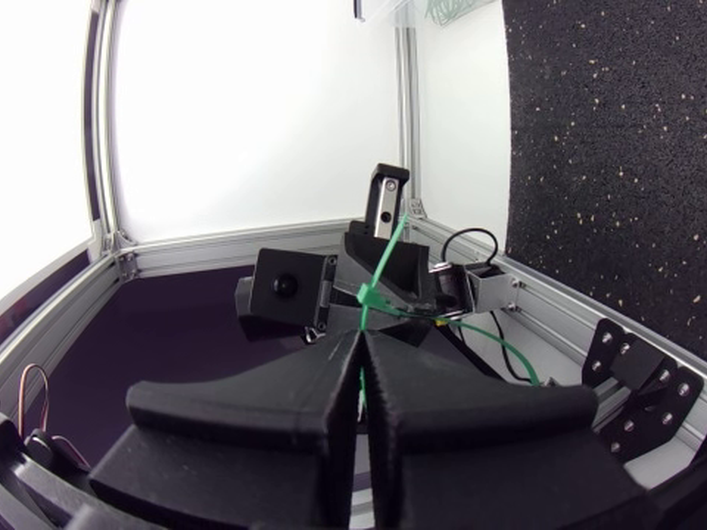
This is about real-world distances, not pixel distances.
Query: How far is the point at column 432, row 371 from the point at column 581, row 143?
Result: Going straight from the point at column 432, row 371 to the point at column 581, row 143 covers 15.8 in.
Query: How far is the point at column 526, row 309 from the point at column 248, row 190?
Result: Going straight from the point at column 526, row 309 to the point at column 248, row 190 covers 25.0 in.
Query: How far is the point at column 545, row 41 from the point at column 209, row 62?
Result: Going straight from the point at column 545, row 41 to the point at column 209, row 62 covers 27.0 in.
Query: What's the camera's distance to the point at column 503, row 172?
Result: The distance from the camera to the point at column 503, row 172 is 19.6 in.
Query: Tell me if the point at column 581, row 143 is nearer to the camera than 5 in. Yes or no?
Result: no
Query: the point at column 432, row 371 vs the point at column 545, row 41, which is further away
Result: Given the point at column 432, row 371 and the point at column 545, row 41, the farther one from the lens is the point at column 545, row 41.
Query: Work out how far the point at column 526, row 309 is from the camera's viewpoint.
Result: The z-distance from the camera to the point at column 526, row 309 is 17.4 in.
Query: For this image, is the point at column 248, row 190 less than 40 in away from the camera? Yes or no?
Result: yes
